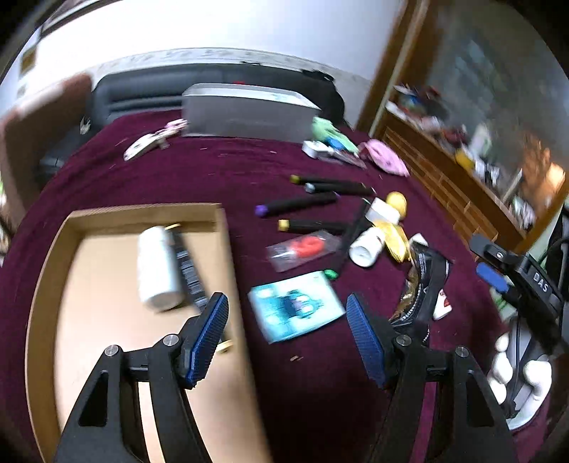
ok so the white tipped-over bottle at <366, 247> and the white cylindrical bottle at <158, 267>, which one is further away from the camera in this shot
the white tipped-over bottle

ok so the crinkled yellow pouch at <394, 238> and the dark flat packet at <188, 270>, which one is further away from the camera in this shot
the crinkled yellow pouch

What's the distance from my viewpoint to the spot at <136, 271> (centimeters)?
18.6 centimeters

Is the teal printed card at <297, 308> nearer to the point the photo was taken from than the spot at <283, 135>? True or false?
true

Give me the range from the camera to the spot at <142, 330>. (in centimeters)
15.1 centimeters

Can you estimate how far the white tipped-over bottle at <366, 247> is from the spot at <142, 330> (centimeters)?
25.6 centimeters

